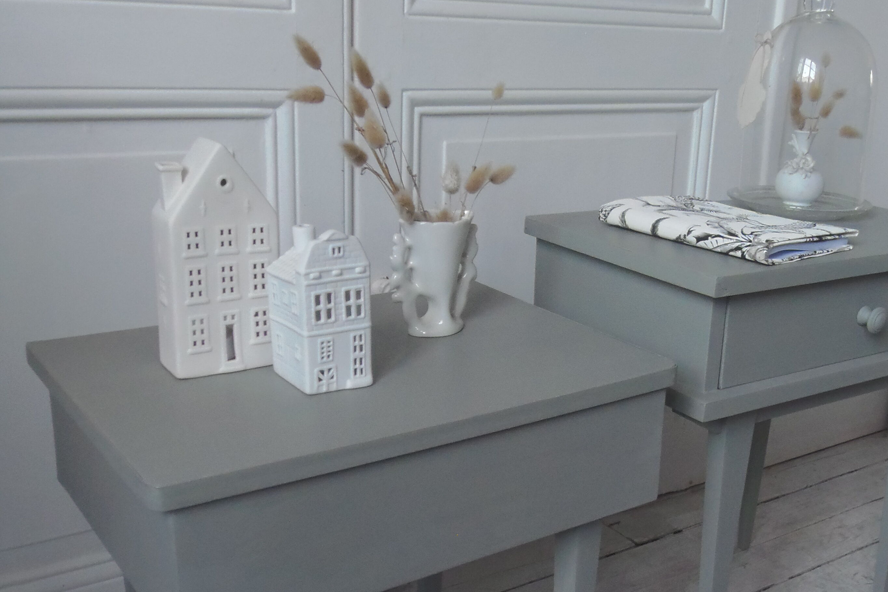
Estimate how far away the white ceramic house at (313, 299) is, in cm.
82.4
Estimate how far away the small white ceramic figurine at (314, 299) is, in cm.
82.4
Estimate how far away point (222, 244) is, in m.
0.813
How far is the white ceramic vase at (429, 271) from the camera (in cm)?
98.0
